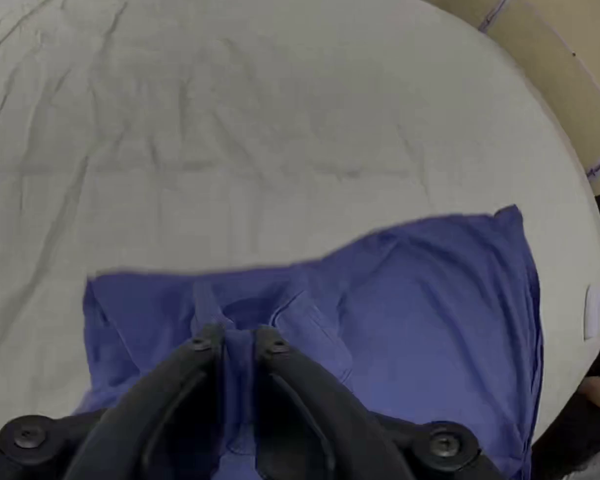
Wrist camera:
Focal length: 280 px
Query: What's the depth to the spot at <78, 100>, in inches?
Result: around 8.3 inches
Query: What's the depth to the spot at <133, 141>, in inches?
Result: around 8.7 inches
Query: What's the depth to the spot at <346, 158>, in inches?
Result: around 11.4 inches
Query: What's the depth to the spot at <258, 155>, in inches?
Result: around 10.1 inches
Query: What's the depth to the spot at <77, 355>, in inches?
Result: around 6.1 inches
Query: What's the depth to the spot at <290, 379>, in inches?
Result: around 3.0 inches
